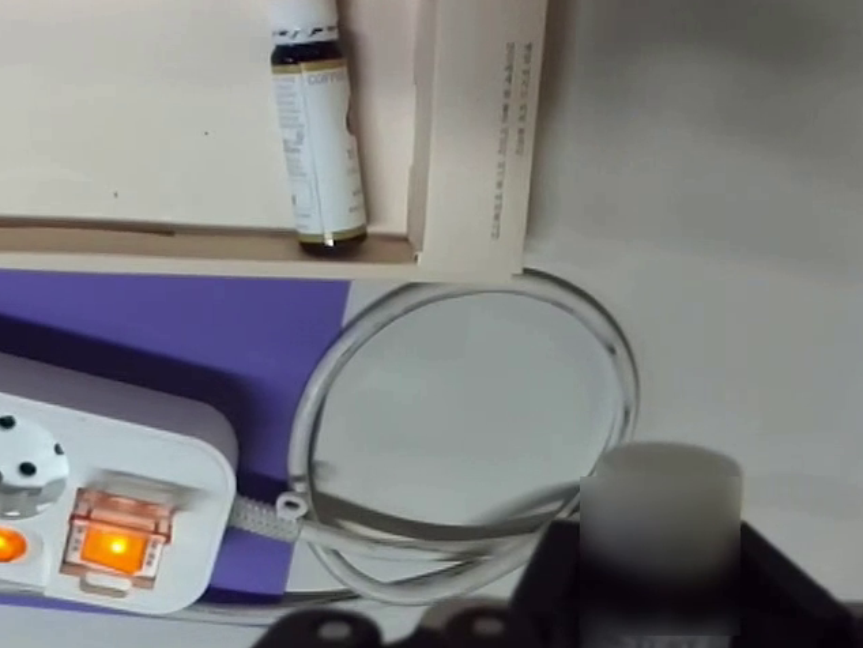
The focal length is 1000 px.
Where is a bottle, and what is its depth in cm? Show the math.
Position in the image: (309, 68)
Edge pixels: (280, 129), (349, 120)
Apparent size = √((349 − 280)² + (129 − 120)²) = 70 px
Actual size ≈ 2.2 cm
Distance from the camera = focal length × actual size ÷ apparent size = 1000 × 2.2 ÷ 70 = 31.4 cm
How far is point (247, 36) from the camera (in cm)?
32.7
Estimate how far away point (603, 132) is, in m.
0.37
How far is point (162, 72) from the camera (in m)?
0.33
